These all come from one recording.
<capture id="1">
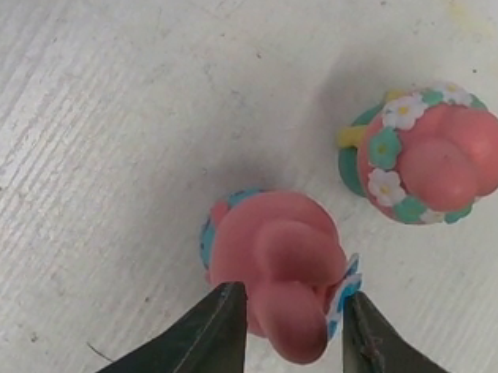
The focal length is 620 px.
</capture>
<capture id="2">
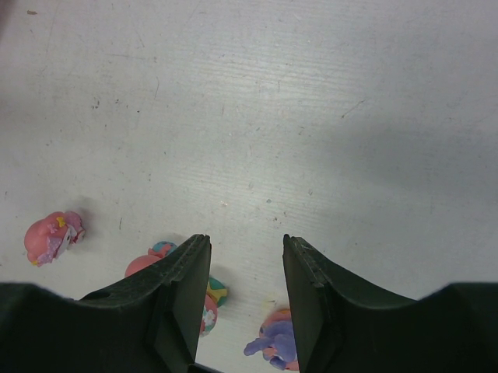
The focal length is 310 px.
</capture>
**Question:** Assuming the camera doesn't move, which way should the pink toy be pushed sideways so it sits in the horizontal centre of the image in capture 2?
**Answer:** Right.

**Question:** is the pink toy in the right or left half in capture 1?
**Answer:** Right.

